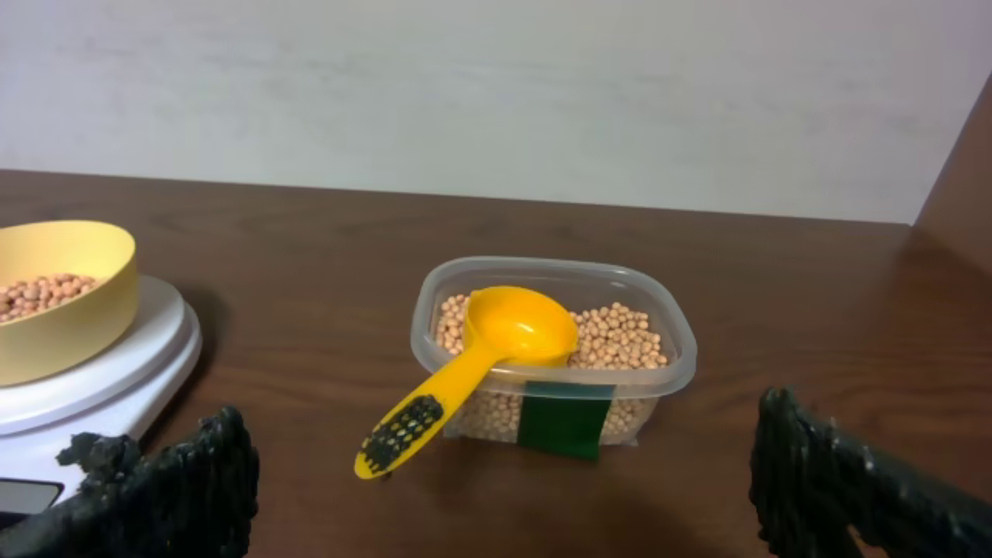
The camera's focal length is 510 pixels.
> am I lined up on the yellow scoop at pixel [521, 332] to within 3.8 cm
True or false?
False.
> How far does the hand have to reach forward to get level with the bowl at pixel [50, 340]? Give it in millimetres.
Approx. 143 mm.
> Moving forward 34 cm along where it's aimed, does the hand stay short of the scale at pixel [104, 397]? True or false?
False.
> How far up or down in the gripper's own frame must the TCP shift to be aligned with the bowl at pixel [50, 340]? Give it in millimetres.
Down: 63 mm.
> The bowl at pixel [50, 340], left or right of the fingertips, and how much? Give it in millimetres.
Left: 225 mm.
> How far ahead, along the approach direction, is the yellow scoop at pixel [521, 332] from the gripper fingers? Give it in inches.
Approx. 7.1 in.
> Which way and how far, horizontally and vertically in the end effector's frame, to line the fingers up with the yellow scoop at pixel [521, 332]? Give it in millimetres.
Right: 16 mm, down: 79 mm.
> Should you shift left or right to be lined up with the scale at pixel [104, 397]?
Left.
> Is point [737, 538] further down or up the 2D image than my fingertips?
Down.
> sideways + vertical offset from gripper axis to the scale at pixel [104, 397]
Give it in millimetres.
Left: 211 mm, down: 101 mm.
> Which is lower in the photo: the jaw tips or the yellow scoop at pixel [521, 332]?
The jaw tips.
